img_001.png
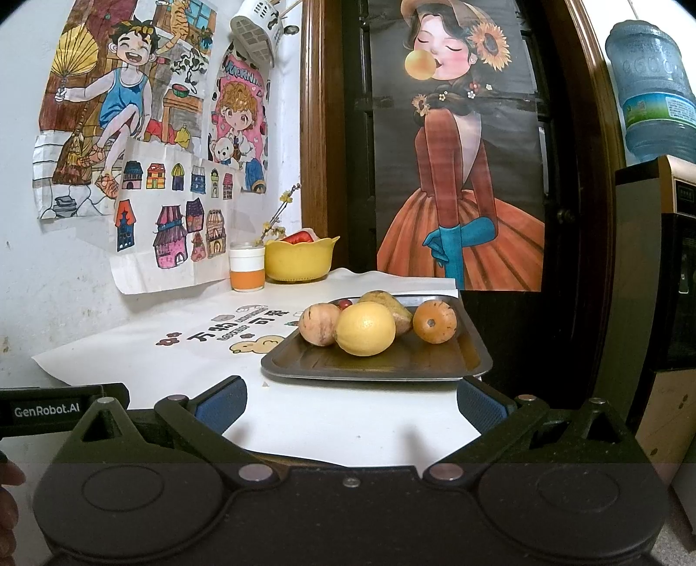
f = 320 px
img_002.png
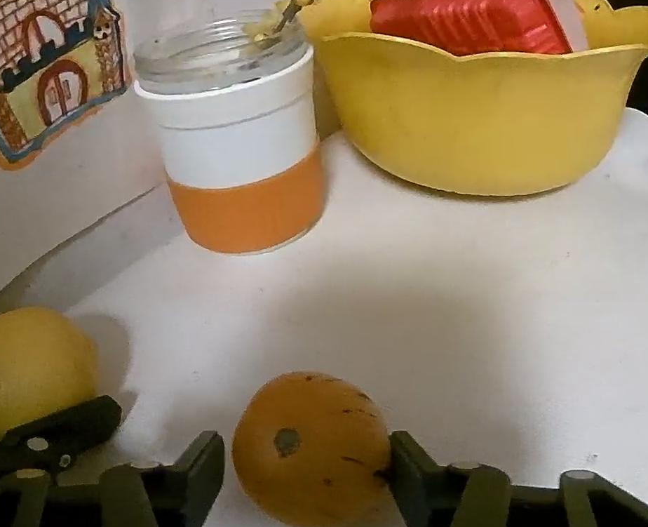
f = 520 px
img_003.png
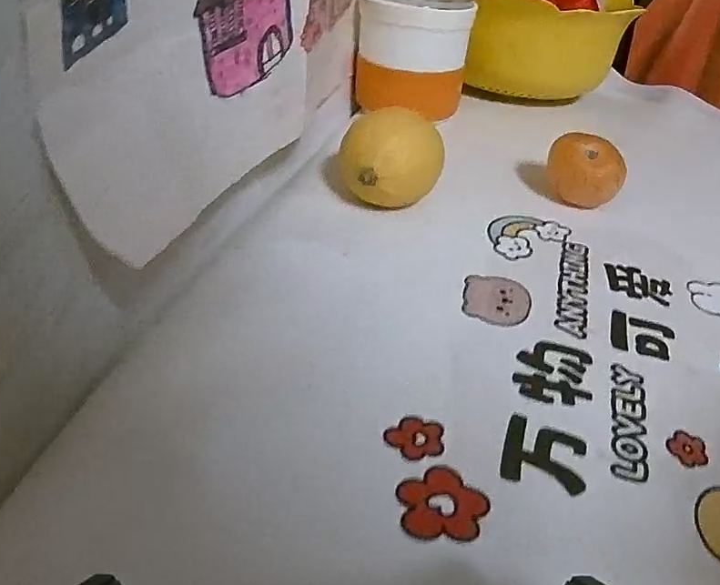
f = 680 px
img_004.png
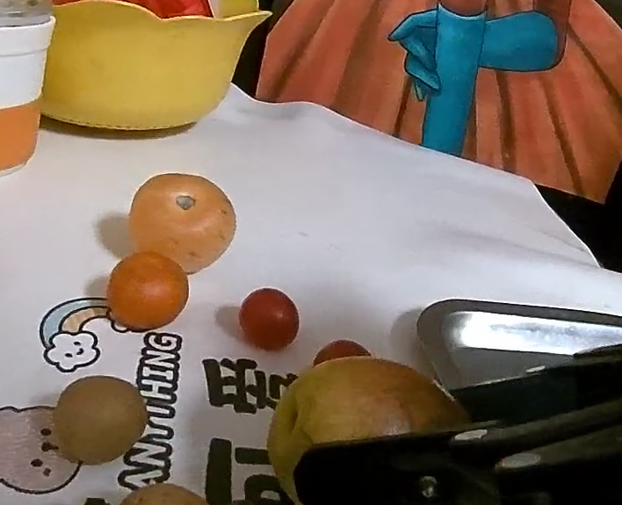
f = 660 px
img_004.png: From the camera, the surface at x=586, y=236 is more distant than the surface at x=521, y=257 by 620mm.
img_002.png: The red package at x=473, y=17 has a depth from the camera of 224mm.
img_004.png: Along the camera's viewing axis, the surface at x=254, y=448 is 210mm out.
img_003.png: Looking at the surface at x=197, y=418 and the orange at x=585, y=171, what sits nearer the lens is the surface at x=197, y=418.
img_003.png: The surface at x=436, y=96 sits 474mm from the camera.
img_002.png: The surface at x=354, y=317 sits 223mm from the camera.
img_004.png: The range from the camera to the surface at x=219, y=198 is 295mm.
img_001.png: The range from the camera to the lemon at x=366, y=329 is 307mm.
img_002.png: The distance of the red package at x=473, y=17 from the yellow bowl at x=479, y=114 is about 53mm.
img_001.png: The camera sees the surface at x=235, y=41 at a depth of 586mm.
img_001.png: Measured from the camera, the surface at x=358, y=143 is 1041mm away.
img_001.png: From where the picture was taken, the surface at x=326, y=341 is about 347mm away.
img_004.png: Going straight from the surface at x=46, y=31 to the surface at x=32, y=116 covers 53mm.
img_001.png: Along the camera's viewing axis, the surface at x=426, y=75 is 935mm out.
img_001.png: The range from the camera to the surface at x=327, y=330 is 341mm.
